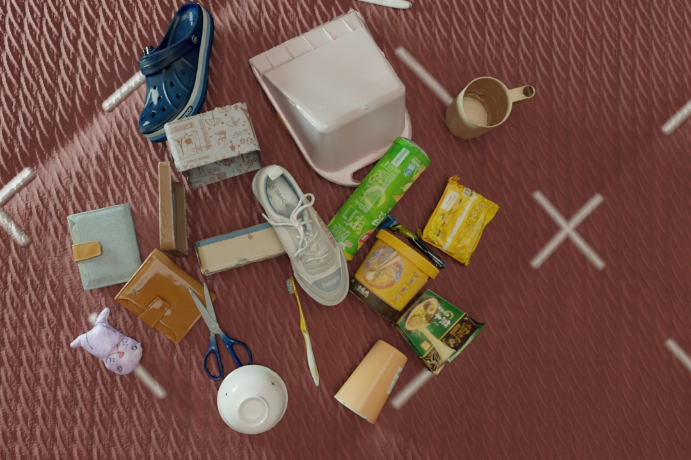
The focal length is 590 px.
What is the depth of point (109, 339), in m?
0.95
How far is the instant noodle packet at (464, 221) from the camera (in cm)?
101.5
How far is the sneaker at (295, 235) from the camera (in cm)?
89.3
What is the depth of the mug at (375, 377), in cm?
97.6
